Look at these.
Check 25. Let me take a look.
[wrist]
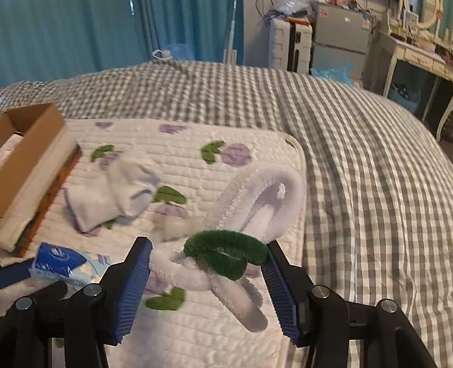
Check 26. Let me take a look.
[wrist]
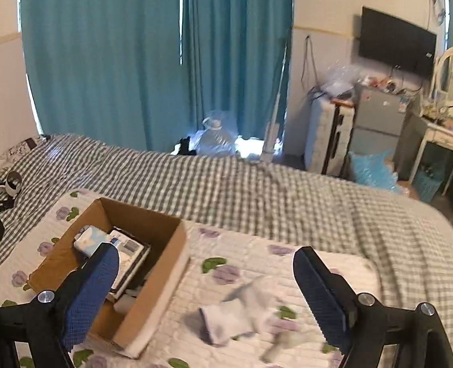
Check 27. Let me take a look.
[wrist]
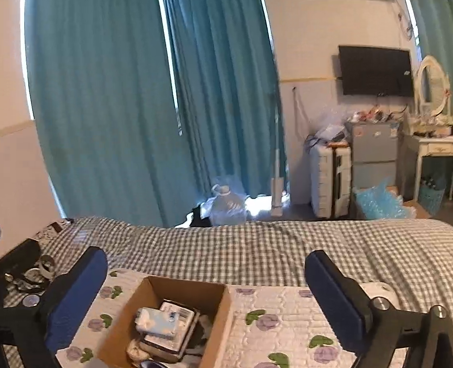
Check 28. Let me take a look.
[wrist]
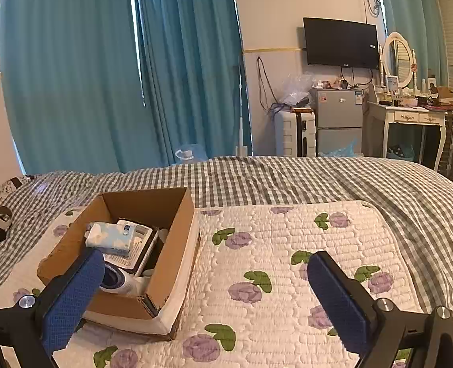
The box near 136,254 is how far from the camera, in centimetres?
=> roughly 34.8 cm
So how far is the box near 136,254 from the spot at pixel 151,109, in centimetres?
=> roughly 207.2 cm
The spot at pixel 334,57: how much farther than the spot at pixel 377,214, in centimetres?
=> roughly 135.8 cm
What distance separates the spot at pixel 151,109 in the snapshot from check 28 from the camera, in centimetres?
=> roughly 216.9 cm
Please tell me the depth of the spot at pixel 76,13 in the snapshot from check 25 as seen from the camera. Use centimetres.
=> roughly 103.0 cm
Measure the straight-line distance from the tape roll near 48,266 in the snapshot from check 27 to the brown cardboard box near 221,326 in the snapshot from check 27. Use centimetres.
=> roughly 66.1 cm
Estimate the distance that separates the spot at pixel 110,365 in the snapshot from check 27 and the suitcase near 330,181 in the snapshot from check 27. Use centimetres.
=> roughly 178.5 cm
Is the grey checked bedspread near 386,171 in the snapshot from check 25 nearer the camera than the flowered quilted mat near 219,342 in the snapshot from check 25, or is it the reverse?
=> the flowered quilted mat
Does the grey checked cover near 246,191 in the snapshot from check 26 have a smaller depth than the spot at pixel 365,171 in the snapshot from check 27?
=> yes
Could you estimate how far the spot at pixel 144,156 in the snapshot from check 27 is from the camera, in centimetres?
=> roughly 163.3 cm
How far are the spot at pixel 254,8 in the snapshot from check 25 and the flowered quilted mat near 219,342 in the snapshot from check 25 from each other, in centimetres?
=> roughly 208.6 cm
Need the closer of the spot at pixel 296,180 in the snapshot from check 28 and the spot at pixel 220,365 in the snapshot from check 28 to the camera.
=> the spot at pixel 220,365 in the snapshot from check 28
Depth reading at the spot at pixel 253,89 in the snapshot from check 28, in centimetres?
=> roughly 205.5 cm
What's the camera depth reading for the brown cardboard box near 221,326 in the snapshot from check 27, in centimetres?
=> roughly 37.0 cm
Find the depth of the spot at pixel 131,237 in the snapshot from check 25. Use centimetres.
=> roughly 28.4 cm
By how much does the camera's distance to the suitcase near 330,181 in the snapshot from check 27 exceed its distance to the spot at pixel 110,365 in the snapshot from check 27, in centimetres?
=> roughly 145.7 cm
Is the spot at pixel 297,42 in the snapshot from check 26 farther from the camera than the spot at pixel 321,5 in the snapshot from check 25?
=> yes
